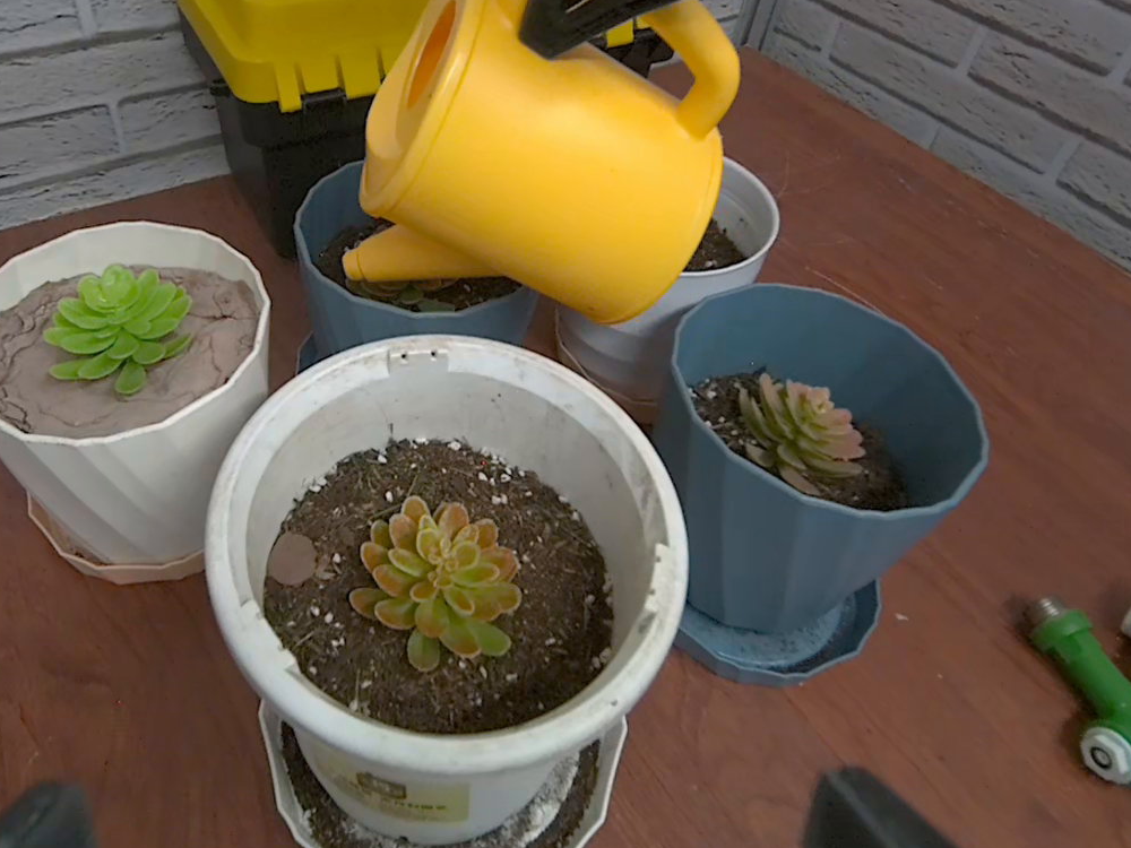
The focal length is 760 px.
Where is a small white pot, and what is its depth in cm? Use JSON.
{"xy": [378, 759], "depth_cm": 21.1}
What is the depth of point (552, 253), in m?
0.300
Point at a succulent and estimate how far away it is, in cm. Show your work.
Pixel: (439, 565)
Endpoints: (369, 572), (520, 603)
Apparent size = √((520 - 369)² + (603 - 572)²) = 154 px
Physical size ≈ 5.7 cm
Distance from the camera = focal length × physical size / apparent size = 760 × 5.7 / 154 = 28.1 cm
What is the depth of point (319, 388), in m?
0.307
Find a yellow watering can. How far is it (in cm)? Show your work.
Pixel: (544, 174)
Endpoints: (373, 99), (722, 160)
Apparent size = √((722 - 373)² + (160 - 99)²) = 354 px
Physical size ≈ 14.4 cm
Distance from the camera = focal length × physical size / apparent size = 760 × 14.4 / 354 = 30.9 cm
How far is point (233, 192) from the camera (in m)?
0.654
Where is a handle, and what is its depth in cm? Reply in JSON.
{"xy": [702, 113], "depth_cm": 29.0}
